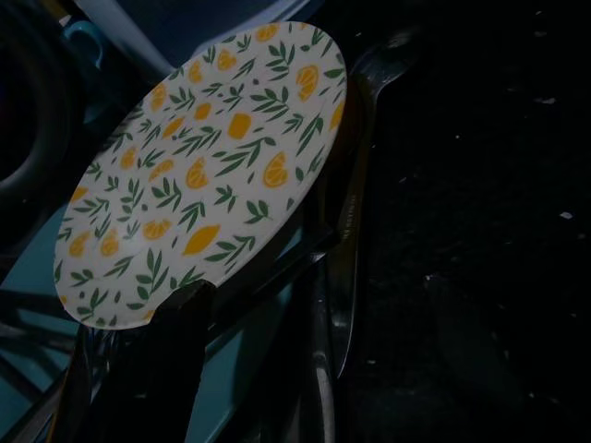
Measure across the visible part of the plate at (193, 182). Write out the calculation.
Physical span ≈ 19.6 cm
Edges: (71, 314), (329, 36)
Span in pixels = sqrt((329 - 71)^2 + (314 - 36)^2) = 379 px
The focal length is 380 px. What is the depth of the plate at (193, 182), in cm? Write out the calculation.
Depth = focal length * physical span / span in pixels = 380 * 19.6 / 379 = 19.7 cm
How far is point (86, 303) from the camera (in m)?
0.192
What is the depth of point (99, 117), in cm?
31.0
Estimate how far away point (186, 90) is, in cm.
27.5
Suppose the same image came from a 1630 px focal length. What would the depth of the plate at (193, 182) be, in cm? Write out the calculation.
Depth = focal length * physical span / span in pixels = 1630 * 19.6 / 379 = 84.3 cm
